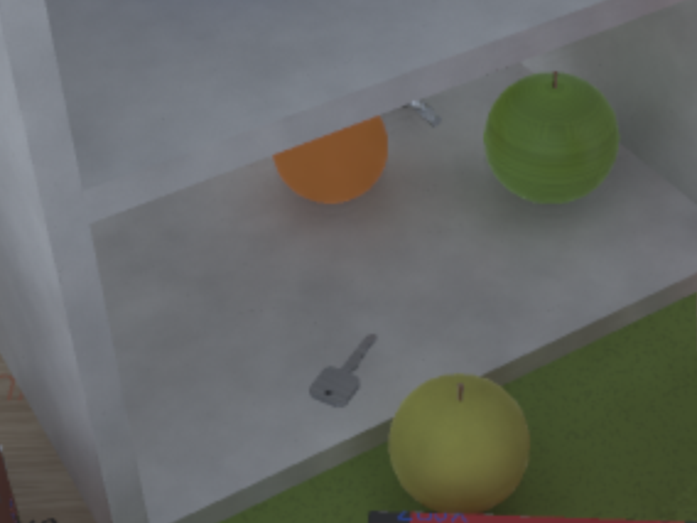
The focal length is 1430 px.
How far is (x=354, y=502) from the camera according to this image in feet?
2.337

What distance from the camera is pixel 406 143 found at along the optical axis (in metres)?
0.903

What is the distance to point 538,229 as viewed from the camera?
0.836m

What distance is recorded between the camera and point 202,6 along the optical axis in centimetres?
64.0

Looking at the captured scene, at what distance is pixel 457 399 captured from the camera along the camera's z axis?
26.59 inches
